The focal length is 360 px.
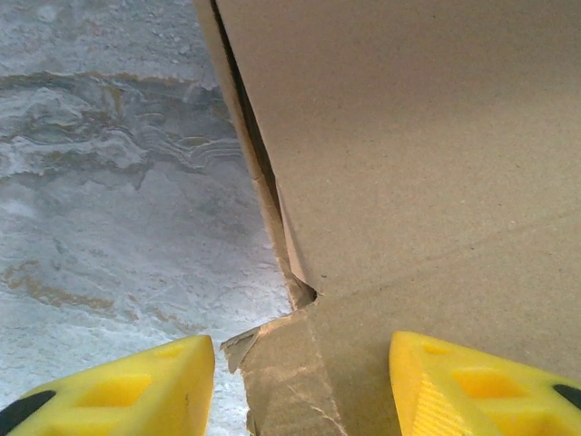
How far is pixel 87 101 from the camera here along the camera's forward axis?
8.11 inches

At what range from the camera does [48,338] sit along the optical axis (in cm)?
20.0

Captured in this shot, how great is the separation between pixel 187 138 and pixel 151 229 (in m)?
0.057

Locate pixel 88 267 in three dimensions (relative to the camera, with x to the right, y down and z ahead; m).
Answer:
(-0.118, 0.028, 0.202)

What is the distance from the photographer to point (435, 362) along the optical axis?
0.072m

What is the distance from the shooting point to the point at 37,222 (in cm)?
20.2

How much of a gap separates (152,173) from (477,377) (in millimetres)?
189

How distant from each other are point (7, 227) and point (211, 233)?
0.116 m

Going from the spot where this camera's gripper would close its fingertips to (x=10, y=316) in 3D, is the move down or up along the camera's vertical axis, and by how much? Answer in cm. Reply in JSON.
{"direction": "down", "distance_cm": 2.0}

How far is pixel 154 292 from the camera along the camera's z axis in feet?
0.666

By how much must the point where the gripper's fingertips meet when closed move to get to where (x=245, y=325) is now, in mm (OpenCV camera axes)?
(-30, 26, 112)

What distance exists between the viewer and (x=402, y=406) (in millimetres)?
84

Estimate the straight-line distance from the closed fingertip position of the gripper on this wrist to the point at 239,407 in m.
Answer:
0.136

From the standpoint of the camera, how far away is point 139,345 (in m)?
0.202

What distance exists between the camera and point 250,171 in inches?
8.12

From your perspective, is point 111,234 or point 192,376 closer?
point 192,376

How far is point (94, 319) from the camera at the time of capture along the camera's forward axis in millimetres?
201

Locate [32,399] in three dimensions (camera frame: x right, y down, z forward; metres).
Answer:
(-0.046, 0.032, 0.062)

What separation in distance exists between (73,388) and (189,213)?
14.7cm

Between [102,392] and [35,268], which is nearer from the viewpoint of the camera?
[102,392]

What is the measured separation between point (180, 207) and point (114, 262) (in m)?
0.048

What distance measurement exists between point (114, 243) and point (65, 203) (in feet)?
0.120

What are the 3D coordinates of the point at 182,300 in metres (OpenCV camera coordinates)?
(-0.065, 0.047, 0.204)

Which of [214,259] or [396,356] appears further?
[214,259]

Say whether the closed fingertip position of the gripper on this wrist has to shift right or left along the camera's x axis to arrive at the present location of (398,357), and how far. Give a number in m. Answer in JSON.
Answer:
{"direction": "right", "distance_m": 0.024}
